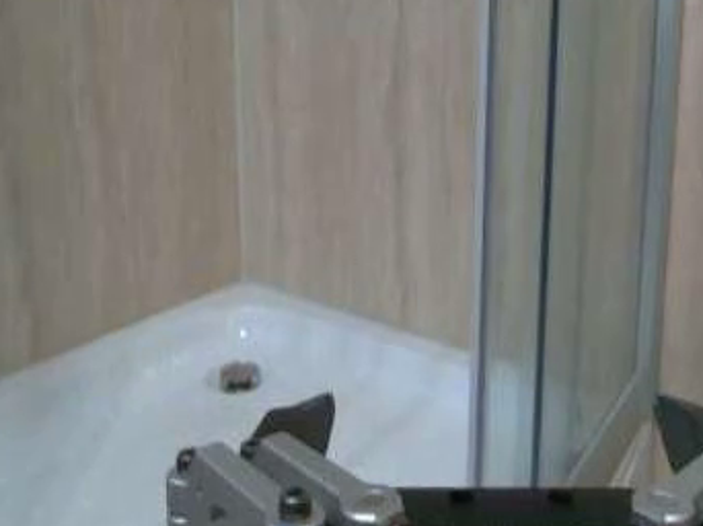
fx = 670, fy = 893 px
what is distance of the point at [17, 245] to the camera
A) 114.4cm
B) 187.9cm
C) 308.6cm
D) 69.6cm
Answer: A) 114.4cm
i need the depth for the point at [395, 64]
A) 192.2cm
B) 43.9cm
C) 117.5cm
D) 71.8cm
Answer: C) 117.5cm
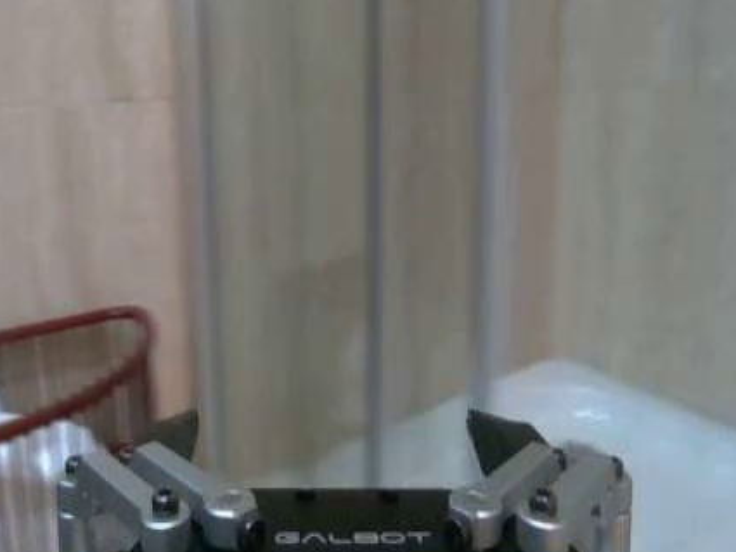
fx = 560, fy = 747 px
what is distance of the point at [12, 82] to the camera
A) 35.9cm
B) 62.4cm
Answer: B) 62.4cm
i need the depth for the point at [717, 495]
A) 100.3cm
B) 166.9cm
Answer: A) 100.3cm
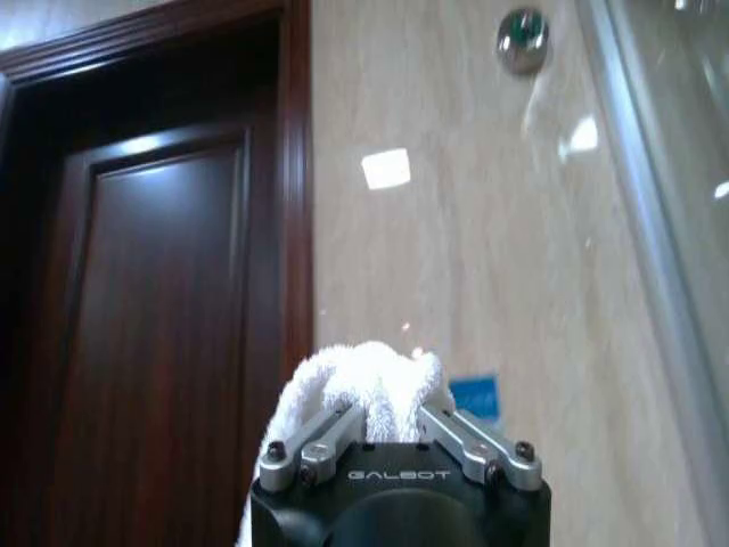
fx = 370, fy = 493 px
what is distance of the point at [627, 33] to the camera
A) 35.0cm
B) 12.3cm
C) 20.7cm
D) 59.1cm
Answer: D) 59.1cm
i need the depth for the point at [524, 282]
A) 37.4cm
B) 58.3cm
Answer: B) 58.3cm
